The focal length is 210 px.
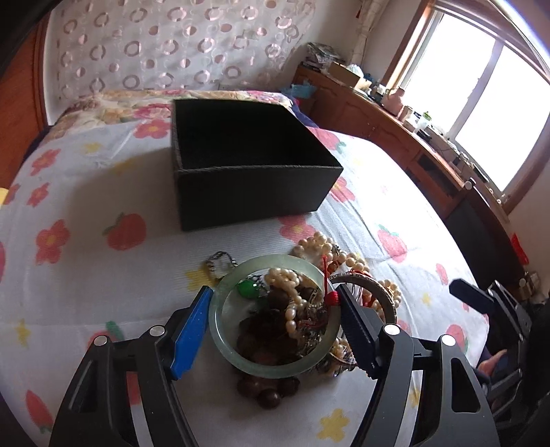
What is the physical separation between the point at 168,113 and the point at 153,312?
3.181ft

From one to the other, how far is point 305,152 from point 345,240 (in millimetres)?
94

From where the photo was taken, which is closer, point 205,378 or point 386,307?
point 205,378

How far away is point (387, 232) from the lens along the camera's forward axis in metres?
0.228

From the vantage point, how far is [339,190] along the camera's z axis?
0.805 ft

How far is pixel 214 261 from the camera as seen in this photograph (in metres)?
0.143

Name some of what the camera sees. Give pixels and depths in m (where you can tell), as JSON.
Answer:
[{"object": "cluttered wooden cabinet", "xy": [395, 133], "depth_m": 1.116}, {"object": "pale green jade bangle", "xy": [222, 344]}, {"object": "flowered bedspread", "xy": [86, 193]}, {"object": "green pendant", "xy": [248, 288], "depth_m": 0.135}, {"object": "open black box", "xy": [255, 193], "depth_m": 0.143}]

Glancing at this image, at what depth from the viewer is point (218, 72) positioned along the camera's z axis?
1.461 metres

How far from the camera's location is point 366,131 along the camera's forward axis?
1.298 meters

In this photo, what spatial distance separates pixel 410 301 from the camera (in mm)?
177

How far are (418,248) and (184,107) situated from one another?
0.323 meters

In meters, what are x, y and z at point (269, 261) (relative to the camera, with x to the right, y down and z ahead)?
(-0.003, 0.016, 0.121)

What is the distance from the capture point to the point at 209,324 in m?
0.101

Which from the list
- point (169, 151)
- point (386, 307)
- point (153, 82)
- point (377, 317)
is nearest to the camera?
point (377, 317)

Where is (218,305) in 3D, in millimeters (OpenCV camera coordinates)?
(-30, 39, 108)

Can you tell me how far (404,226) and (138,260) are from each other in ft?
0.994

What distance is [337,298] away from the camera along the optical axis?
104mm
